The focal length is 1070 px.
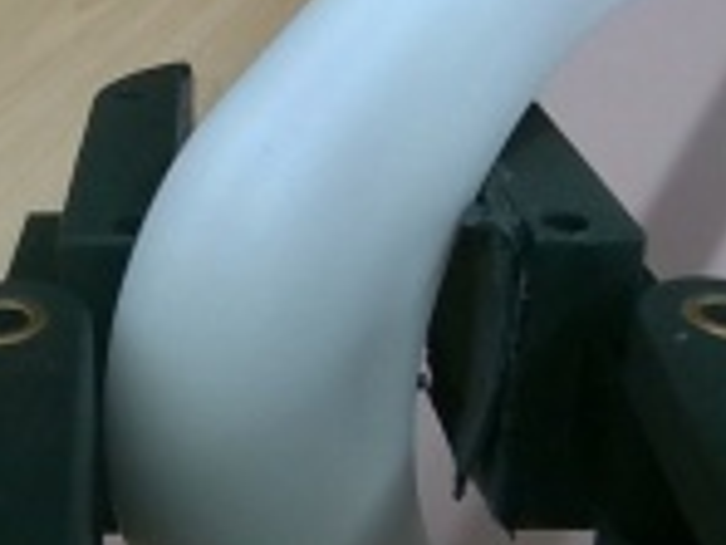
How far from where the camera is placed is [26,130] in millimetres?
357

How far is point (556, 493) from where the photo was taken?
9.3 cm

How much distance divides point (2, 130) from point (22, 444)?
1.036ft

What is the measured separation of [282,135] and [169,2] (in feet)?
1.09

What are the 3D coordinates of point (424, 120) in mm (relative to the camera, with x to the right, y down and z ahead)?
(5, -12, 84)

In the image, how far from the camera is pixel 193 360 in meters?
0.08

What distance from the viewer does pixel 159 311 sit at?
0.08m

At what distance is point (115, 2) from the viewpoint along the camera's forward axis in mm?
388

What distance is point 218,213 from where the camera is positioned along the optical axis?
0.261 feet

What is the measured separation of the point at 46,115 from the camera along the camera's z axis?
1.185 feet

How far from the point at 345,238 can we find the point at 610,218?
0.02m

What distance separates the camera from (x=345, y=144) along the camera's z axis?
0.266ft

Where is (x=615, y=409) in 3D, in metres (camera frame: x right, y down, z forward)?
(0.019, 0.010, 0.086)

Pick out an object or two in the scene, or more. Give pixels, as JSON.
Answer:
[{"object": "white handle", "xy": [350, 331]}]

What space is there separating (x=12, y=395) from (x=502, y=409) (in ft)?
0.14
